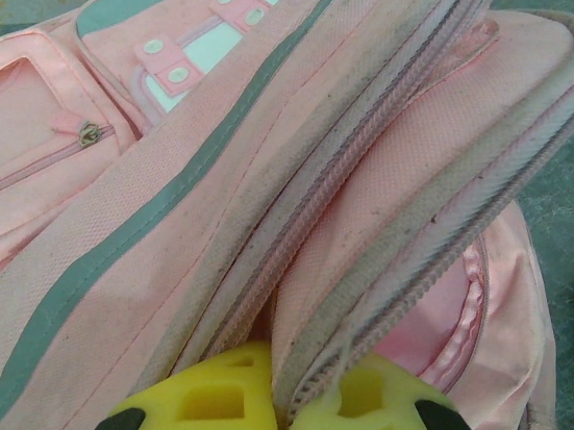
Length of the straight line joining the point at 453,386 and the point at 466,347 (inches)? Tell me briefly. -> Roughly 0.9 in in a straight line.
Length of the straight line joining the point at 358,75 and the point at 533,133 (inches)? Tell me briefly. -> Roughly 1.3 in in a straight line.
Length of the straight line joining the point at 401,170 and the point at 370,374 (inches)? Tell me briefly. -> Roughly 1.4 in in a straight line.
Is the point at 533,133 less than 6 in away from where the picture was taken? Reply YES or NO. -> YES
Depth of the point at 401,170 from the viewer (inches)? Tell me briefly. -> Its depth is about 2.8 in.
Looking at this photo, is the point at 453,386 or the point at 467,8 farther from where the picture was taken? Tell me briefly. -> The point at 453,386 is farther.
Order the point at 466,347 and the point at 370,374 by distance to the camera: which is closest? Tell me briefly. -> It looks like the point at 370,374 is nearer.
